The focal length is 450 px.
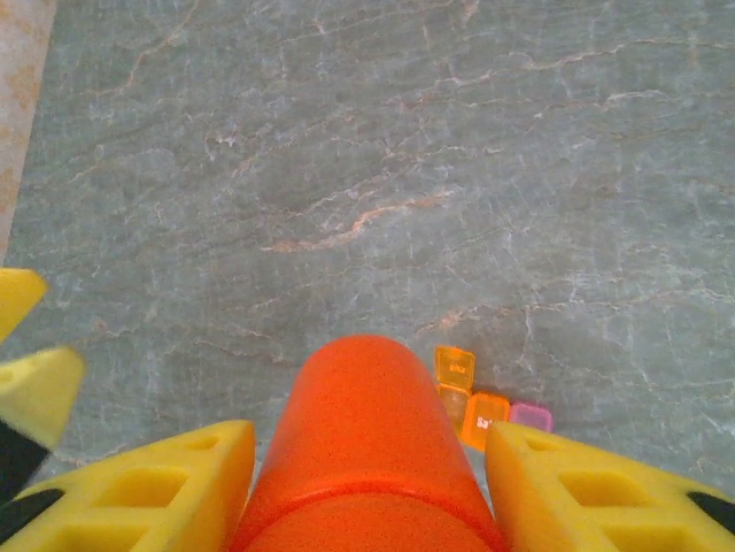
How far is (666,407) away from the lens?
0.308 m

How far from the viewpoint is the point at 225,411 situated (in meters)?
0.425

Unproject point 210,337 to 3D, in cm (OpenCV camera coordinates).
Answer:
(-15.7, 6.3, 43.6)

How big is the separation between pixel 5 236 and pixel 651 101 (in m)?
0.712

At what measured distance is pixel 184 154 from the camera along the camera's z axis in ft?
1.520

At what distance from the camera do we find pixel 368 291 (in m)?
0.387

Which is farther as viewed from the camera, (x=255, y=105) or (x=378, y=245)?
(x=255, y=105)

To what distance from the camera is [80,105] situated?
0.520m

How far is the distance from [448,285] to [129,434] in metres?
0.363

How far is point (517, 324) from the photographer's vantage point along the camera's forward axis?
345 millimetres

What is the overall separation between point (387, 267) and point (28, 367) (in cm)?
25.6

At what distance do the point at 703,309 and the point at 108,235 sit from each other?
554 millimetres

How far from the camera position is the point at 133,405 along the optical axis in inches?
18.18

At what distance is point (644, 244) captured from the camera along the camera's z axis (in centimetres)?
32.0

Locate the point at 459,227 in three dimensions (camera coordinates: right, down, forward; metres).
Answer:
(0.071, -0.037, 0.365)

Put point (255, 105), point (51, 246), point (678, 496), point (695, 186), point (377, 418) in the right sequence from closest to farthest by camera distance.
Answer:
point (678, 496) → point (377, 418) → point (695, 186) → point (255, 105) → point (51, 246)

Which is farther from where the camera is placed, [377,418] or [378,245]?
[378,245]
